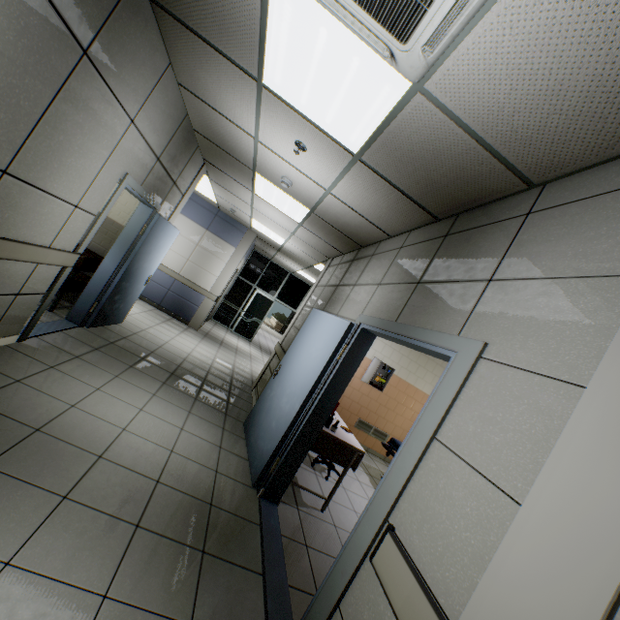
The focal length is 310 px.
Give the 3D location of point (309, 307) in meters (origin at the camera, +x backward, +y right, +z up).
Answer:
(-6.10, -0.01, 0.05)

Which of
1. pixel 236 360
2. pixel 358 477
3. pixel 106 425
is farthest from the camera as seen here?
pixel 236 360

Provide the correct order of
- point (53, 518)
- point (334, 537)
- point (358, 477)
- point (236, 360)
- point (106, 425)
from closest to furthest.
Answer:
1. point (53, 518)
2. point (106, 425)
3. point (334, 537)
4. point (358, 477)
5. point (236, 360)

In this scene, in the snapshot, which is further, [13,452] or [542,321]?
[13,452]

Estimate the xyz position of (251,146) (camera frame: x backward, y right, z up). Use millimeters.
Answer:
(-3793, -717, 1997)

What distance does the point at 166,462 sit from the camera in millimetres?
2898

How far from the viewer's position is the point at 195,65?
2.86 metres

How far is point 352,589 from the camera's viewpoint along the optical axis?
1.56m

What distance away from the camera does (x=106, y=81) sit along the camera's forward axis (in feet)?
8.13

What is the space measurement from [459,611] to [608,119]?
213 cm

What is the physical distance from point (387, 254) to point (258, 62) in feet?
7.56

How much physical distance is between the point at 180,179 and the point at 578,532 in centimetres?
570

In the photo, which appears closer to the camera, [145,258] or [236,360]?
[145,258]

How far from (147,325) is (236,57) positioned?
5592 mm

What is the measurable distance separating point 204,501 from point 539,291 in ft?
9.70

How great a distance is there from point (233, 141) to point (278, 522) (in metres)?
4.34

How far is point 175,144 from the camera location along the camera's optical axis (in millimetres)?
4164

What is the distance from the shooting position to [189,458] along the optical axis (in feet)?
10.3

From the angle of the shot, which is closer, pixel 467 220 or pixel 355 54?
pixel 355 54

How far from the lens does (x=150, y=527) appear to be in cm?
217

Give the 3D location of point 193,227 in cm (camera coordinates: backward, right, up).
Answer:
(-870, -328, 233)

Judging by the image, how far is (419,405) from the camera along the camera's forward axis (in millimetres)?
7352

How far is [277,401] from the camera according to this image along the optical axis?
393 cm
